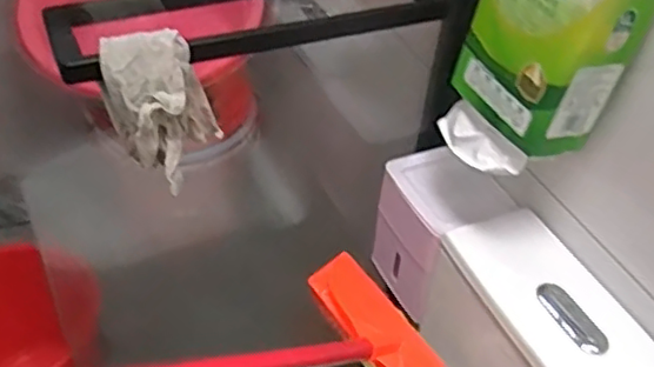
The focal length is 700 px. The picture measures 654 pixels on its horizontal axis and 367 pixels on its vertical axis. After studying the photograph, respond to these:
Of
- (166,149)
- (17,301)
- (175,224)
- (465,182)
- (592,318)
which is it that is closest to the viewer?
(166,149)

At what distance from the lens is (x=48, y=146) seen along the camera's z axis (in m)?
1.803

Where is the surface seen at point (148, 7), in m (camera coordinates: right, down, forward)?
(-0.207, -0.205, 0.814)

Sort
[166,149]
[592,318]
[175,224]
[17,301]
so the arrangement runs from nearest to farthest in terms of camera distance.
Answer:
[166,149] < [592,318] < [17,301] < [175,224]

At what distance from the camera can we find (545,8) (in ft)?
2.384

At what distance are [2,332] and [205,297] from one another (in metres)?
0.387

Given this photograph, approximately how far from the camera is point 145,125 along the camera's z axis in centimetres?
70.0

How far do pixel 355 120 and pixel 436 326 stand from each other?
0.398m

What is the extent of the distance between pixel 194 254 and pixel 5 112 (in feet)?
2.224

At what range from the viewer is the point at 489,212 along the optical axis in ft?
3.323

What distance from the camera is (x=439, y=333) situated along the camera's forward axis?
3.518 ft

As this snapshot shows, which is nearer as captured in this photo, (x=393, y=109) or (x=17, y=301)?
(x=393, y=109)

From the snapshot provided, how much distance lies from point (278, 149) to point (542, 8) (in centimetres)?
72.8

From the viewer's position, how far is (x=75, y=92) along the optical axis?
5.759 ft

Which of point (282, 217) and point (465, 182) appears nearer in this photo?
point (465, 182)

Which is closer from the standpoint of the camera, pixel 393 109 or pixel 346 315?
pixel 346 315

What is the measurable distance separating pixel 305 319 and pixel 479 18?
76.0 cm

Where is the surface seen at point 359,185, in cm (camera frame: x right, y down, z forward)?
(5.9, 0.3, 127.9)

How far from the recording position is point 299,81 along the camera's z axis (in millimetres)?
1294

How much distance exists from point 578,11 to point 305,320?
2.822 ft

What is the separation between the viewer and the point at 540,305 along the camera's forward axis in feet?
2.819

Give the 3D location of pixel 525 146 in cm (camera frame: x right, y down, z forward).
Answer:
(22.5, -4.2, 79.3)

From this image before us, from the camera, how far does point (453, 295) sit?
1.067 metres
